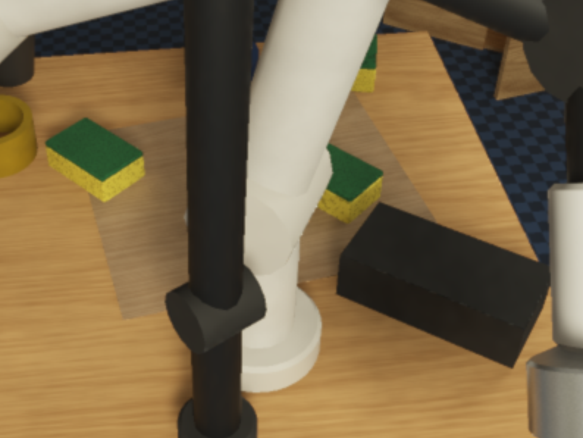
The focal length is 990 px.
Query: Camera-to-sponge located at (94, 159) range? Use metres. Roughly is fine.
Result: 1.08 m.
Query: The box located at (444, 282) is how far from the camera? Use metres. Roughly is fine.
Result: 0.93 m.
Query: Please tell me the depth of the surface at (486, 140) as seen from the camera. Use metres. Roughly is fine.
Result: 2.18 m.
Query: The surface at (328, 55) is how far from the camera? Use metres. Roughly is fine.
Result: 0.67 m.
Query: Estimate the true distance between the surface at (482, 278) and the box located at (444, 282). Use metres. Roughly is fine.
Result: 0.04 m.
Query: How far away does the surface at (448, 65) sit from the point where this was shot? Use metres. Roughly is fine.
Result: 2.39 m.
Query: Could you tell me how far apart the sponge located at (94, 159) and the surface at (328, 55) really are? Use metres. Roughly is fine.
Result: 0.48 m.
